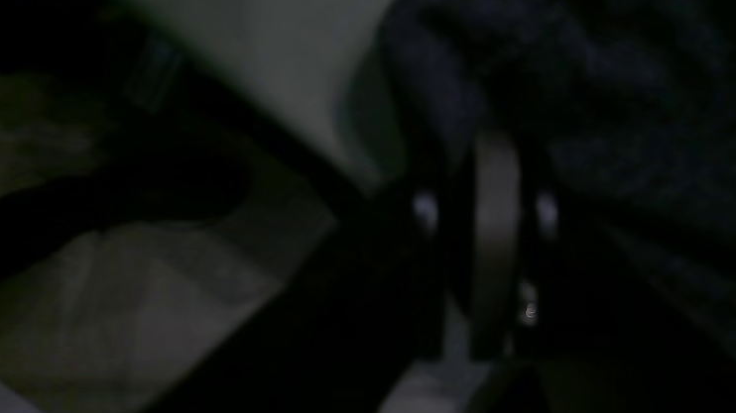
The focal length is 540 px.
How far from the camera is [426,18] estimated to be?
0.354 ft

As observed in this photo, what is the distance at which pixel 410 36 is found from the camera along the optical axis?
0.108 meters

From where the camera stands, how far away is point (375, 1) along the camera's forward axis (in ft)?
0.374

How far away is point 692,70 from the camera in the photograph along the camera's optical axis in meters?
0.107

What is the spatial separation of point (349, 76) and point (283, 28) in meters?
0.017

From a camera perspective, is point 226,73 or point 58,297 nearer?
point 226,73

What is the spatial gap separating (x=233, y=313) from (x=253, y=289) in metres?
0.058

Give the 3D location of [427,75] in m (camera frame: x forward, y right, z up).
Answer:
(0.108, 0.012, 0.026)

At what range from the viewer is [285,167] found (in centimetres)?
96.8

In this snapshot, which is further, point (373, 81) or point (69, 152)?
point (69, 152)

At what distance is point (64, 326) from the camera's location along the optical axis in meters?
1.100

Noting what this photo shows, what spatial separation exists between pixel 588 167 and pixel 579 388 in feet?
0.169

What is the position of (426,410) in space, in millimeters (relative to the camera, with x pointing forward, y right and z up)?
(897, 100, -340)

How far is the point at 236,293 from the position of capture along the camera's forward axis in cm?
102.9

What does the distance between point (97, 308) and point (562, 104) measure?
1128 mm

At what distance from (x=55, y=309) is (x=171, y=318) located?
213mm

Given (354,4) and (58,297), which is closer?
(354,4)

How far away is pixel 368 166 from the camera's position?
0.124 m

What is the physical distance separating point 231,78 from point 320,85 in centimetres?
2.1

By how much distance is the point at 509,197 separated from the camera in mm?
90

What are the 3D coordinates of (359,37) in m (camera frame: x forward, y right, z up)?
(0.117, -0.001, 0.036)
